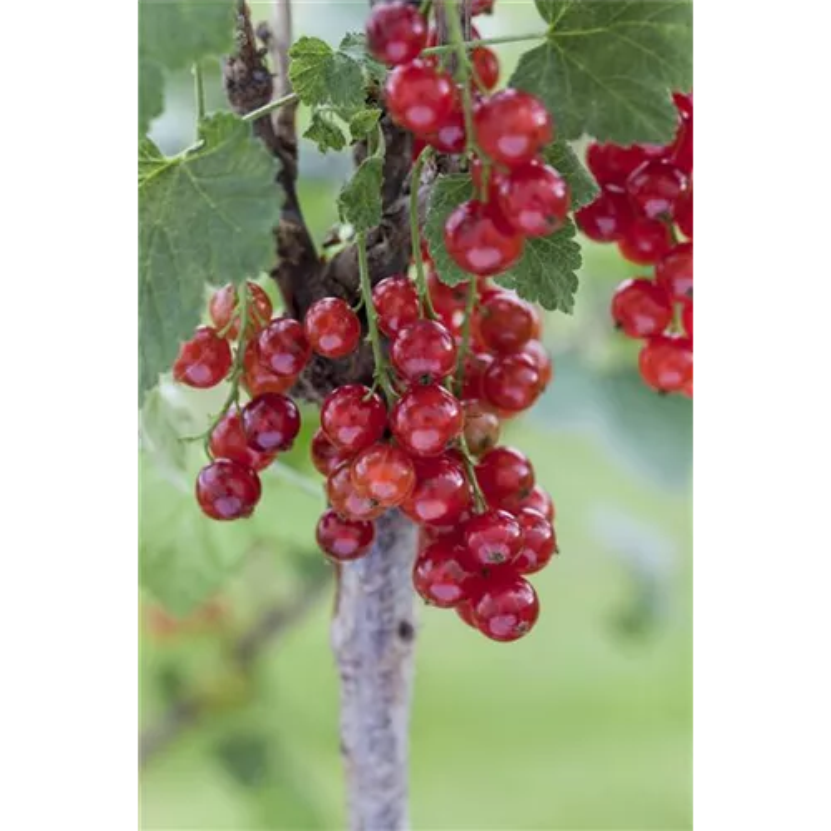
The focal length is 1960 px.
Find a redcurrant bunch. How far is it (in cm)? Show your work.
Location: (655, 243)
Edges: (665, 393), (675, 93)
Size in pixels = √((675 − 665)² + (393 − 93)²) = 300 px
Physical size ≈ 4.7 cm
Distance = focal length × physical size ÷ size in pixels = 1960 × 4.7 ÷ 300 = 30.7 cm
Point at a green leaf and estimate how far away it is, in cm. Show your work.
Location: (196, 233)
Edges: (140, 403), (240, 120)
Size in pixels = √((240 − 140)² + (403 − 120)²) = 300 px
Physical size ≈ 4.1 cm
Distance = focal length × physical size ÷ size in pixels = 1960 × 4.1 ÷ 300 = 26.8 cm
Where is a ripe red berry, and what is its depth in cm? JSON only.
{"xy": [534, 200], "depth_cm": 24.4}
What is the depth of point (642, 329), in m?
0.318
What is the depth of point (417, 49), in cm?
24.6
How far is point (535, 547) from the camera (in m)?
0.291
